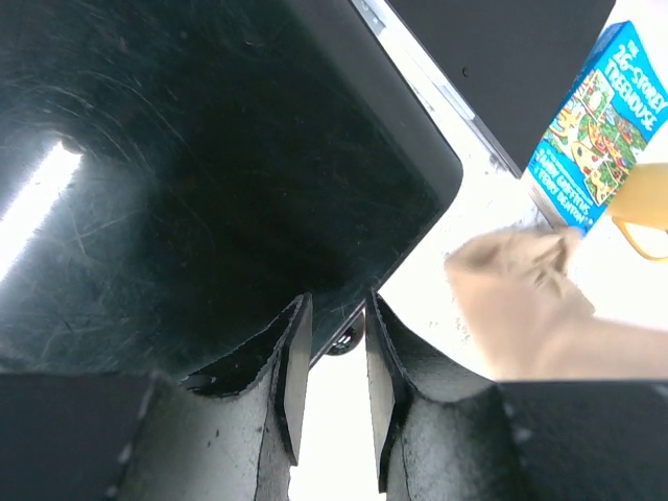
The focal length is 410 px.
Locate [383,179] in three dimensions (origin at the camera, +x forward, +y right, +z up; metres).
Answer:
(0.154, 0.016, 0.028)

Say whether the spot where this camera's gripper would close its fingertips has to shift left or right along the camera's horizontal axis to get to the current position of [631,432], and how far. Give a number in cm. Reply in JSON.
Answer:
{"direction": "right", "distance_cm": 2.4}

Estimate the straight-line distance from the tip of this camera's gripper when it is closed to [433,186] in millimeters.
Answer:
63

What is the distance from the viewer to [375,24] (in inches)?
12.16

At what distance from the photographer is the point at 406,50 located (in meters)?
0.32

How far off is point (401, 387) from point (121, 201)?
97 millimetres

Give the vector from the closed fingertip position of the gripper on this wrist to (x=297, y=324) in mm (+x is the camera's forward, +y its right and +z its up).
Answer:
(-36, -10, -1)

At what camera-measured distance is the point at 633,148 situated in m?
0.46

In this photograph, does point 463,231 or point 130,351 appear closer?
point 130,351

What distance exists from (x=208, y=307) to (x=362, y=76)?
9.7 cm

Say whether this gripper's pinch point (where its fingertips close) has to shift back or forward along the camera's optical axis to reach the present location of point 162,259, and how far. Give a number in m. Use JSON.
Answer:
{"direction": "back", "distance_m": 0.022}

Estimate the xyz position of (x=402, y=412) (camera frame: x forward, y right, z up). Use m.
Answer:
(0.066, 0.010, -0.026)

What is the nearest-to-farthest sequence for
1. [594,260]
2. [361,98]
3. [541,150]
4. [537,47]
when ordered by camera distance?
[361,98] < [537,47] < [541,150] < [594,260]

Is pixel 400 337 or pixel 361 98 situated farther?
pixel 361 98

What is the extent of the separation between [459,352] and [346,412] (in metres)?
0.14

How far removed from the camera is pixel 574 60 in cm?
40.5

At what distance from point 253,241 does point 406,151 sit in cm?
6.8

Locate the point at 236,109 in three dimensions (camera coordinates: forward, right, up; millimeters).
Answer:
(128, -32, 45)

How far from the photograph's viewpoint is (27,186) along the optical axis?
11.0cm

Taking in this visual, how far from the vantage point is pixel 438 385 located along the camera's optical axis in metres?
0.07

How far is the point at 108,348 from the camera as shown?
0.391ft

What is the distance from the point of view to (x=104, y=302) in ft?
0.38

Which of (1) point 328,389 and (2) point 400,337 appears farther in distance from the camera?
(1) point 328,389

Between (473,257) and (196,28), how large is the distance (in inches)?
14.54

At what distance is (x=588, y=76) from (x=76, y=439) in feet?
1.67

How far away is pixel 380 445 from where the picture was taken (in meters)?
0.10

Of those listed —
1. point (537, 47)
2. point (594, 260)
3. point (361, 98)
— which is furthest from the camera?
point (594, 260)
